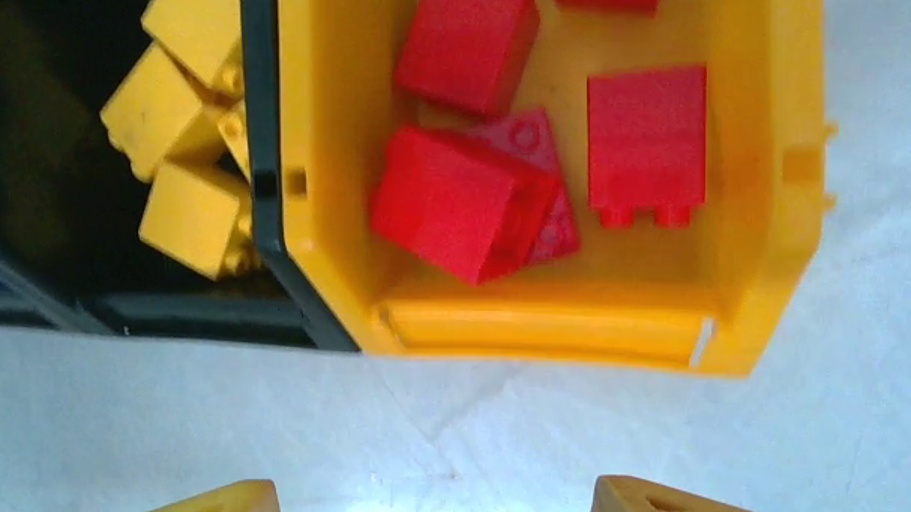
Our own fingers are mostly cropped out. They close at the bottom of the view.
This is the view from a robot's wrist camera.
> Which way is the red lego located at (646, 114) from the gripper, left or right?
right
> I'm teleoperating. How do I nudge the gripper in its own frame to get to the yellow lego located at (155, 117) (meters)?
left by 0.101 meters, then up by 0.033 meters, then forward by 0.154 meters
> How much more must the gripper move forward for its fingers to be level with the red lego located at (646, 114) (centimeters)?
approximately 10.0 centimeters
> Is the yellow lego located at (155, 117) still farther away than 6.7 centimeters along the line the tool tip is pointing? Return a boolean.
true
